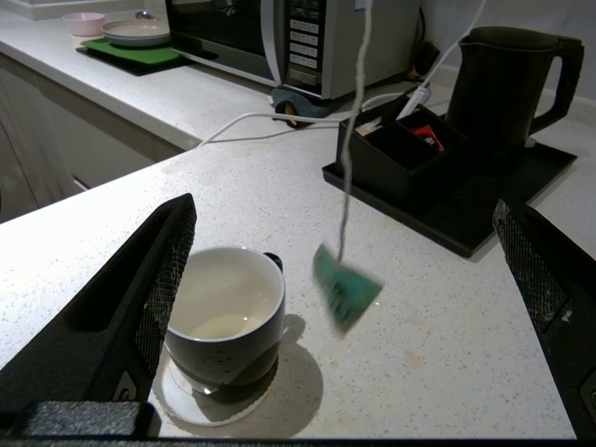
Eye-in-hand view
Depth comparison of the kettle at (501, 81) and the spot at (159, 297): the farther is the kettle at (501, 81).
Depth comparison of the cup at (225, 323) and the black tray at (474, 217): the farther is the black tray.
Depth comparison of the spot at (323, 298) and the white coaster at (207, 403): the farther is the spot at (323, 298).
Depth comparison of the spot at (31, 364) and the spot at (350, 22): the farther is the spot at (350, 22).
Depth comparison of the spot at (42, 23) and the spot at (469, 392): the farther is the spot at (42, 23).
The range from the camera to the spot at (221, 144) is 65cm.
